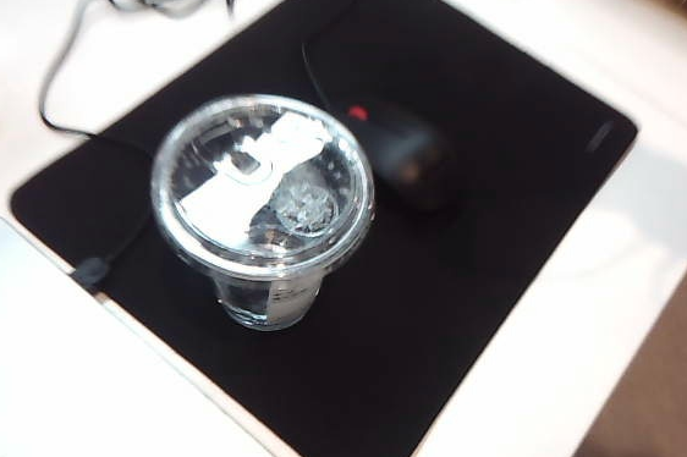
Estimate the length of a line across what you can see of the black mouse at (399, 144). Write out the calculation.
Actual size ≈ 9.7 cm
Edge pixels: (355, 100), (452, 198)
Apparent size = √((452 − 355)² + (198 − 100)²) = 138 px
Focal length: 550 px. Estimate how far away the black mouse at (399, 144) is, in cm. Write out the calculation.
Distance = focal length × actual size / apparent size = 550 × 9.7 / 138 = 38.7 cm
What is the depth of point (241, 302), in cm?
28.7
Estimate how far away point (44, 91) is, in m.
0.380
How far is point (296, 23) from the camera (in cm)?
43.3
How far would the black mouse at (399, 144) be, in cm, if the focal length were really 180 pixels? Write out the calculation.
Distance = focal length × actual size / apparent size = 180 × 9.7 / 138 = 12.7 cm
